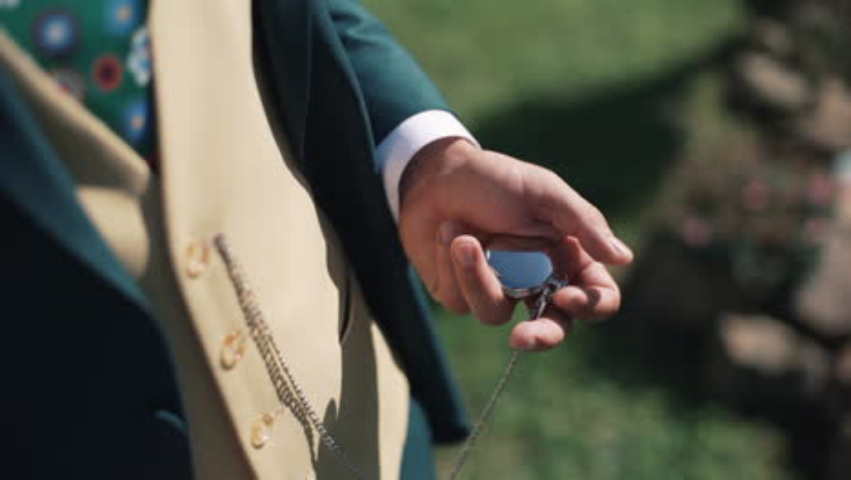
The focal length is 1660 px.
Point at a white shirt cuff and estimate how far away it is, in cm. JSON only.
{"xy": [411, 146], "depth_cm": 114.5}
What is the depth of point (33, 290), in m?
0.923
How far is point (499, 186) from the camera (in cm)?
110.8
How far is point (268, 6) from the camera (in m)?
1.044
